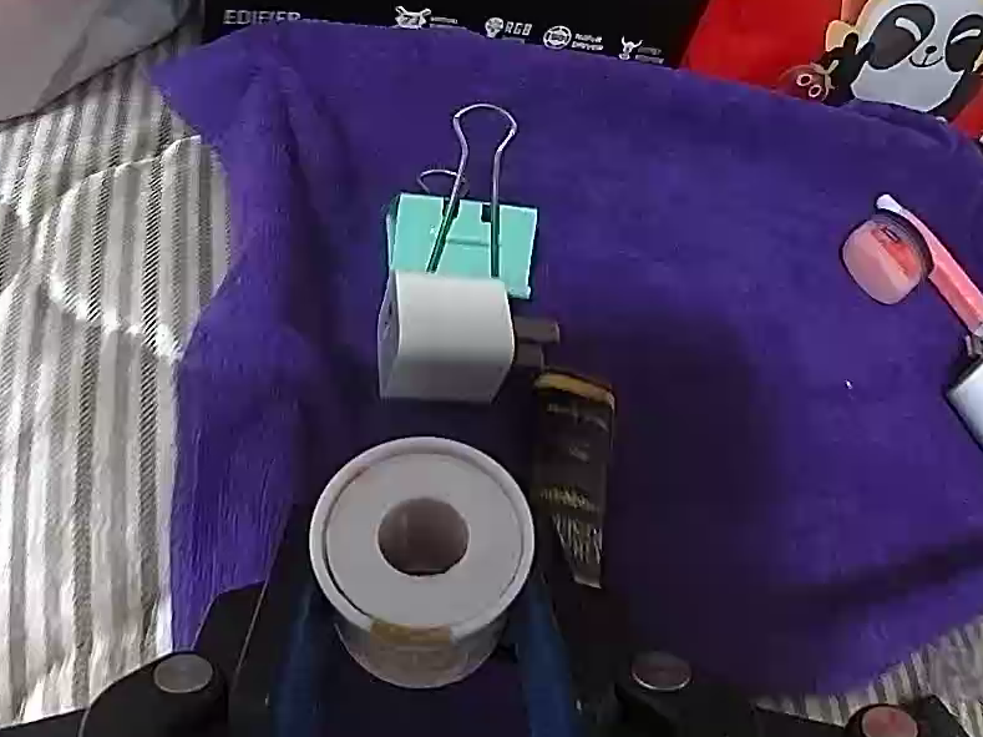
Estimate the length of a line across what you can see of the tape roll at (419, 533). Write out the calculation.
Physical size ≈ 2.8 cm
Edges: (314, 511), (511, 602)
Size in pixels = √((511 − 314)² + (602 − 511)²) = 217 px
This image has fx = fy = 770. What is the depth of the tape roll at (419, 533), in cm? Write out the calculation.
Depth = focal length × physical size ÷ size in pixels = 770 × 2.8 ÷ 217 = 9.9 cm
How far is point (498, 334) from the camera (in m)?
0.182
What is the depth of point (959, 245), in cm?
29.5
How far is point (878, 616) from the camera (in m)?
0.183
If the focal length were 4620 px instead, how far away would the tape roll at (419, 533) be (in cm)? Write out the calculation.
Depth = focal length × physical size ÷ size in pixels = 4620 × 2.8 ÷ 217 = 59.6 cm
